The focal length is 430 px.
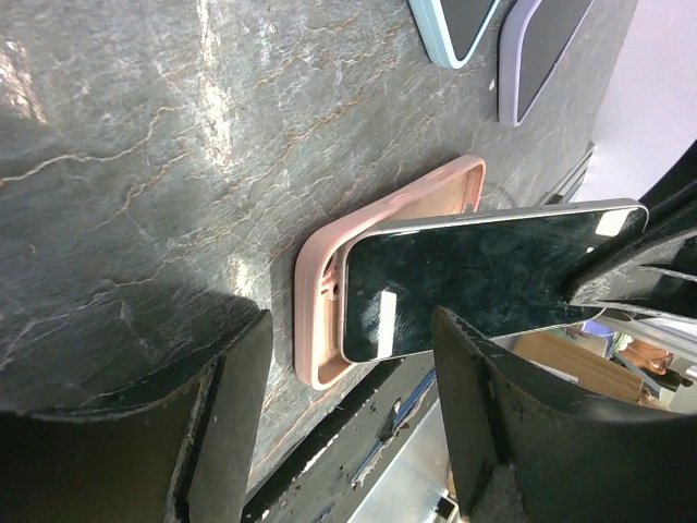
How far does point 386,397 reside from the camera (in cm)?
29.0

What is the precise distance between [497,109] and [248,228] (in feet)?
0.66

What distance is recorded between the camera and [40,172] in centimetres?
8.0

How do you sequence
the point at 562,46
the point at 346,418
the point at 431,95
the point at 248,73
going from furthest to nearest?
the point at 562,46 > the point at 346,418 > the point at 431,95 > the point at 248,73

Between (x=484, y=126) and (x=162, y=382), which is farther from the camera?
(x=484, y=126)

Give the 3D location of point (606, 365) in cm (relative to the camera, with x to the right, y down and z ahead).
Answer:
(40.5, 16.5, 68.1)

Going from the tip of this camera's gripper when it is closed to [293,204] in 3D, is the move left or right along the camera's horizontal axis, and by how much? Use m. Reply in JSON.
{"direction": "left", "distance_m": 0.019}

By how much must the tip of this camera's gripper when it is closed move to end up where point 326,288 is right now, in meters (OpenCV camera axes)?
(-0.009, -0.009, 0.017)

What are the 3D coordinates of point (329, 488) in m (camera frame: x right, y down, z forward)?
(-0.016, 0.140, 0.264)

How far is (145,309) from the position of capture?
0.359ft

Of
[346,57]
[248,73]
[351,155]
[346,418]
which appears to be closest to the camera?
[248,73]

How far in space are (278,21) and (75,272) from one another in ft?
0.26

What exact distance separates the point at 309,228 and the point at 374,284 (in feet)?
0.12

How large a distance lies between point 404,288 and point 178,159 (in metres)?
0.10

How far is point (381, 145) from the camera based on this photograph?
0.17 metres

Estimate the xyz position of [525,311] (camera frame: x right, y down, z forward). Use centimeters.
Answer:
(8.3, 2.3, 20.6)

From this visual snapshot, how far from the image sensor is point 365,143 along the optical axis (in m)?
0.16

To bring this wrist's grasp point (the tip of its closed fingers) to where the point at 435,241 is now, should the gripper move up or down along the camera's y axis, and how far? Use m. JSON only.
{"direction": "up", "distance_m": 0.027}

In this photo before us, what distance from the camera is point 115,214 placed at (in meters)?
0.09

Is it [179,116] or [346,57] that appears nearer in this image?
[179,116]

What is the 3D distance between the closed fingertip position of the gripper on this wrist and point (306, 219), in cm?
3.7

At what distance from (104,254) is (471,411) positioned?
0.09 meters

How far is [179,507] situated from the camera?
77 millimetres

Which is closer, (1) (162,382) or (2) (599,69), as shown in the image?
(1) (162,382)

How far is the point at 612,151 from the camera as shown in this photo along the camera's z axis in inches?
26.84

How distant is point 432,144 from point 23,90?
0.17 metres

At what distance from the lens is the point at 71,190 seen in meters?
0.09
